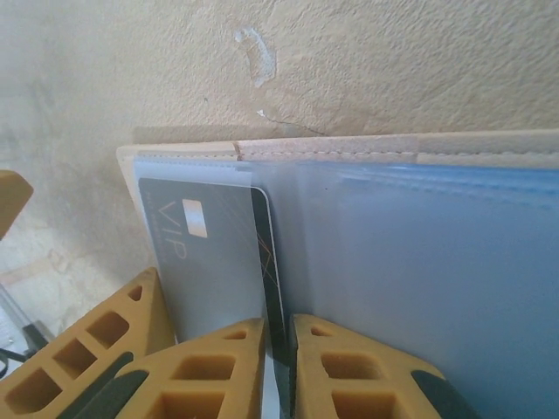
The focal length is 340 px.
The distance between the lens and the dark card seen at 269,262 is 88 mm.
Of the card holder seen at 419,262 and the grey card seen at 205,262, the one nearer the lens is the card holder.
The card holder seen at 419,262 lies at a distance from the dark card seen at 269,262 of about 37 mm.
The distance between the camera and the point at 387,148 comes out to 64 mm.
